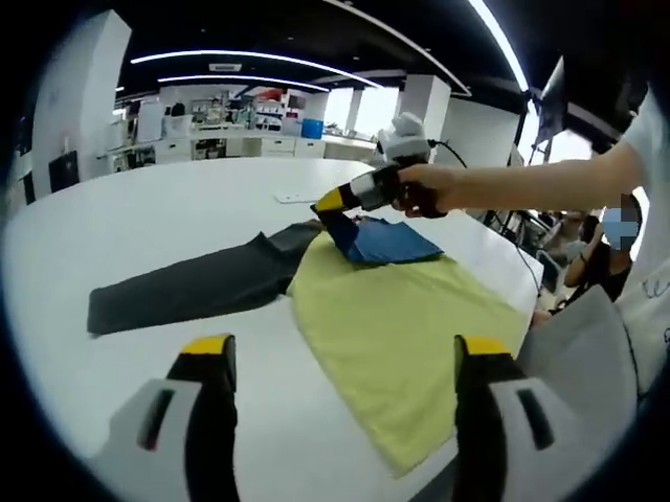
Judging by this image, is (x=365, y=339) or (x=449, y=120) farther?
(x=449, y=120)

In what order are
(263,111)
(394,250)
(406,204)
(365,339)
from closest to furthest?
(365,339) → (406,204) → (394,250) → (263,111)

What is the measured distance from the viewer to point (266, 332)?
0.218 meters

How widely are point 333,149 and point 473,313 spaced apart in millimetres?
2955

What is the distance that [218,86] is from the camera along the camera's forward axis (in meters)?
4.321

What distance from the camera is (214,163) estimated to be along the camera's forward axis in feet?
2.578

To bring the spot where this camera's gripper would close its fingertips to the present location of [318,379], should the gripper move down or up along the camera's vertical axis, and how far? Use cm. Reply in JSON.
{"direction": "down", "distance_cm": 7.7}

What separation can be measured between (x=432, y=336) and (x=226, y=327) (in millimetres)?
251

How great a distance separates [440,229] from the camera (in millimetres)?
597

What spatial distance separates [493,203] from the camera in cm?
26.1

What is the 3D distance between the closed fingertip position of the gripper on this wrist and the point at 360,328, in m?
0.133

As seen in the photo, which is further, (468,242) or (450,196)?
(468,242)

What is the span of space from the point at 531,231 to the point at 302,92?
7061mm

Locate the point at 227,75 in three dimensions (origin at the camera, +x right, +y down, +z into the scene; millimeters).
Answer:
(-3143, -4621, 4020)

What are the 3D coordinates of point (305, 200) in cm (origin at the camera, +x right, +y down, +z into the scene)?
(-10.1, -12.1, 57.1)

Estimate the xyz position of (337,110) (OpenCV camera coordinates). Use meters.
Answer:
(-0.183, -4.269, 6.019)

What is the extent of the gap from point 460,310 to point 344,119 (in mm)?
6838

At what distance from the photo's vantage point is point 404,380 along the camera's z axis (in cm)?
19.3

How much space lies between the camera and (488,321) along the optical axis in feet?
0.949

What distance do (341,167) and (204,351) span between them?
1.073 metres

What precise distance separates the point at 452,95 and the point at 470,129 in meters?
1.025

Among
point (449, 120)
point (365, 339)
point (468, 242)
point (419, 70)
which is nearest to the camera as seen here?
point (365, 339)

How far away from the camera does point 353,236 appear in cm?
36.1

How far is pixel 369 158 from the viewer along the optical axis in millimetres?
3139

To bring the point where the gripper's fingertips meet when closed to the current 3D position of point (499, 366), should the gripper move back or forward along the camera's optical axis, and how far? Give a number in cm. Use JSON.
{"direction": "back", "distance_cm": 5.8}

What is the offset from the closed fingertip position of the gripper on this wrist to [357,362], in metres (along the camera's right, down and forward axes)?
(0.017, 0.071, 0.083)

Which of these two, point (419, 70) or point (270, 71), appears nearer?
point (419, 70)
